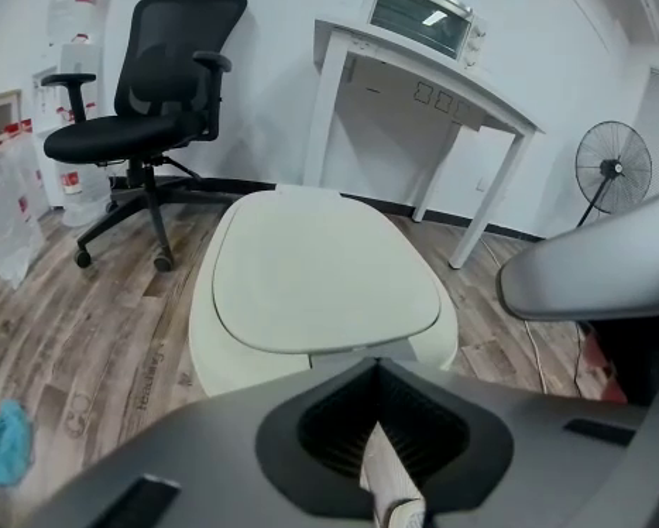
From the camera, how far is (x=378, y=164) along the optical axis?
3.647 ft

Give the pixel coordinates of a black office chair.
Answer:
(158,81)

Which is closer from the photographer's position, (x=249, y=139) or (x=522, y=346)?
(x=522, y=346)

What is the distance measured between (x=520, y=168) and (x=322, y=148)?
1.574 meters

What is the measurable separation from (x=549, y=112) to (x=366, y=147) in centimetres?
144.1

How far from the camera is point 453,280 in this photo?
859 mm

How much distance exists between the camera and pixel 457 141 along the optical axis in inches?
40.10

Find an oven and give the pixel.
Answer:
[422, 16]

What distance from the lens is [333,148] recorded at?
1.046m

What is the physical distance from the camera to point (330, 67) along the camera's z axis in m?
0.416

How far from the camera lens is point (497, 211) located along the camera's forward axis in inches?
52.57

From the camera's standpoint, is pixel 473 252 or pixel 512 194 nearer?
pixel 473 252

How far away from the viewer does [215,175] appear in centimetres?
107.9

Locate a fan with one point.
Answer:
(613,165)

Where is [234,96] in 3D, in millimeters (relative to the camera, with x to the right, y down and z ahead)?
(-487, -784, 841)

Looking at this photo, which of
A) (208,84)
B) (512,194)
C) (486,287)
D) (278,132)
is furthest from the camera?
(512,194)

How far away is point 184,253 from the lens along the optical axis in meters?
0.731

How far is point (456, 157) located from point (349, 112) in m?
0.726

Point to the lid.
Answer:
(318,271)

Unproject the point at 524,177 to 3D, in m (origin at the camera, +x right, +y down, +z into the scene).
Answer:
(1.486, -0.684, 1.143)

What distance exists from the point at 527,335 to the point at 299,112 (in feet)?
4.822
